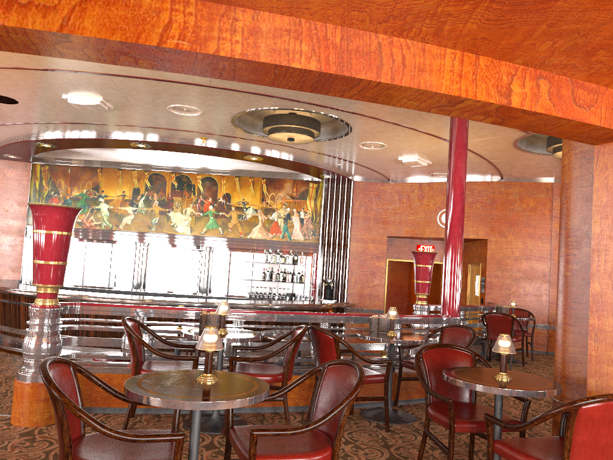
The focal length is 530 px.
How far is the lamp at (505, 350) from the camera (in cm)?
301.4
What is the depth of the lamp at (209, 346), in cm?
247.1
